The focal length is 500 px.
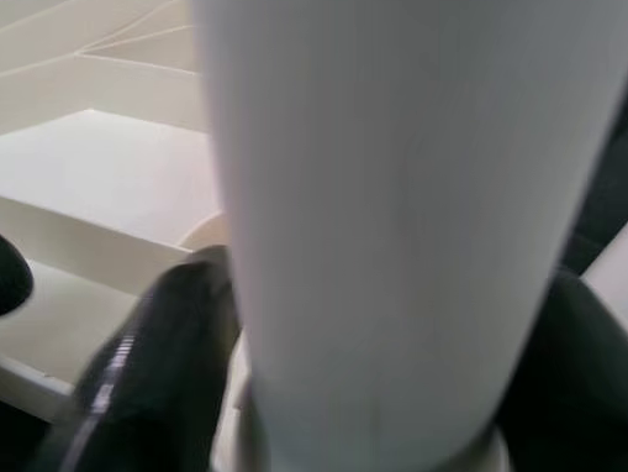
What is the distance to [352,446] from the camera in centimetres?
6.5

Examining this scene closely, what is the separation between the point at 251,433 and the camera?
0.250 feet

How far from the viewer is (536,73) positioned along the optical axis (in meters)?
0.049

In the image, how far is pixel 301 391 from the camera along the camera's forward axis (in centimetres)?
6.3

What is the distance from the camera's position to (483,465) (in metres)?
0.070

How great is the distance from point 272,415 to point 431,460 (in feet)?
0.072

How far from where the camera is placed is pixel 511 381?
6.2 cm

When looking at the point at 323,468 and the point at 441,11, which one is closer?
the point at 441,11

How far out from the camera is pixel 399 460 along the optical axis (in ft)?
0.213

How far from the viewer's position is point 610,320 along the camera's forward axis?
0.063 metres

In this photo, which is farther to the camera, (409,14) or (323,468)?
(323,468)

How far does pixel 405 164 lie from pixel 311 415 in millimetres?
34

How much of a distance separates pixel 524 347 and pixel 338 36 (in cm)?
4.2

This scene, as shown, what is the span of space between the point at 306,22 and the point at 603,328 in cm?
5.0

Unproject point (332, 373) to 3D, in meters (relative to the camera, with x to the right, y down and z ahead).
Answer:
(0.002, 0.016, 0.058)

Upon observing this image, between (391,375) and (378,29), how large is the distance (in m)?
0.037

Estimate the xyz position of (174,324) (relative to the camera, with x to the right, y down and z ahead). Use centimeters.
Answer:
(-1.8, 1.1, 6.4)

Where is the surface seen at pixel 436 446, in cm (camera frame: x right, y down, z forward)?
(1.5, 2.7, 6.4)

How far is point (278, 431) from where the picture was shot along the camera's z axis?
0.232 feet
